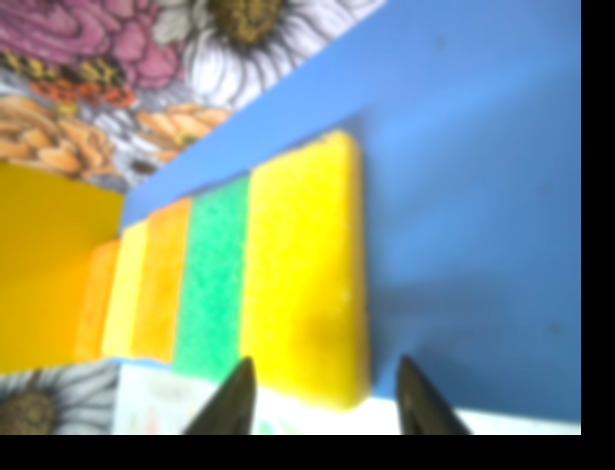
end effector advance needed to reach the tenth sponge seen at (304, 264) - 36 mm
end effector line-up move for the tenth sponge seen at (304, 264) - 9 mm to the left, 21 mm up
